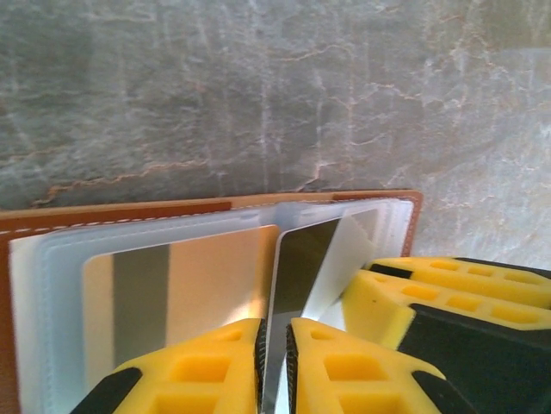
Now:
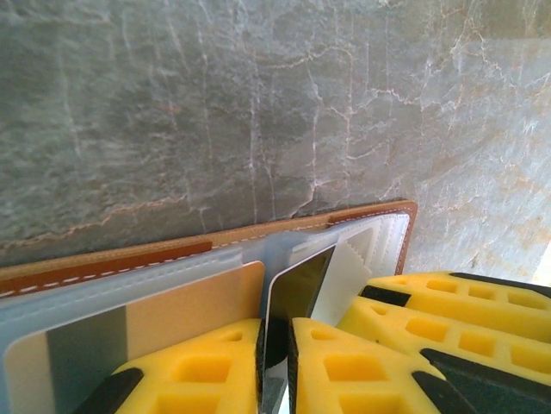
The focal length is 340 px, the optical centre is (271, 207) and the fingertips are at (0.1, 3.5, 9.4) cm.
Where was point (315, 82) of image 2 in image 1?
[319, 74]
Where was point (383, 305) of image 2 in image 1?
[386, 276]
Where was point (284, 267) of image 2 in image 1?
[293, 226]
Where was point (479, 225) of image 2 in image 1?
[495, 227]
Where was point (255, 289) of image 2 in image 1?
[270, 248]
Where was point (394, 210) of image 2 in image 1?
[398, 197]
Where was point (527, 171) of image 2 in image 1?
[548, 177]
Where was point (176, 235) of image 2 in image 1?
[198, 193]
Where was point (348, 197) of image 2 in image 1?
[352, 180]
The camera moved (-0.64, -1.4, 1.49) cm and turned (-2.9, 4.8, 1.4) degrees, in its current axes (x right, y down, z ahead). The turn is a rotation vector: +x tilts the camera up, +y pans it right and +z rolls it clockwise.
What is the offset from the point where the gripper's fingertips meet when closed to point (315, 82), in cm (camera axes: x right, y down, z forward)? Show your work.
In image 1: (319, 74)
Lens distortion: small
Corrected for the turn = (319, 74) rotated by (2.9, -4.8, -1.4) degrees = (287, 54)
Shift in x = 287 - 315 = -28 px
Pixels from centre = 287 - 271 = 16 px
Depth = (focal length * move right - pixels from centre * move ahead) / shift = (340 * (-0.64) - 16 * 1.49) / (-28) = (-217.6 - 23.84) / (-28) = -241.44 / (-28) = 8.6 cm
Right of the camera = (x - centre x) * depth / focal length = (315 - 271) * 8.6 / 340 = 1.1 cm
Down from the camera = (y - centre y) * depth / focal length = (82 - 207) * 8.6 / 340 = -3.2 cm
From the fingertips = (right, down, depth) - fingertips = (1.1, -3.2, 8.6) - (0.1, 3.5, 9.4) = (1.0, -6.7, -0.8) cm
Between the fingers? no
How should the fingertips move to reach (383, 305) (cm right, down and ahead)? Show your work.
In image 1: (386, 276)
Lens distortion: small
Corrected for the turn = (386, 276) rotated by (2.9, -4.8, -1.4) degrees = (356, 254)
Shift in y = 254 - 305 = -51 px
Pixels from centre = 254 - 207 = 47 px
Depth = (focal length * move down - pixels from centre * move ahead) / shift = (340 * (-1.4) - 47 * 1.49) / (-51) = (-476 - 70.03) / (-51) = -546.03 / (-51) = 10.7 cm
Right of the camera = (x - centre x) * depth / focal length = (383 - 271) * 10.7 / 340 = 3.5 cm
Down from the camera = (y - centre y) * depth / focal length = (305 - 207) * 10.7 / 340 = 3.1 cm
From the fingertips = (right, down, depth) - fingertips = (3.5, 3.1, 10.7) - (0.1, 3.5, 9.4) = (3.4, -0.4, 1.3) cm
Between the fingers? maybe
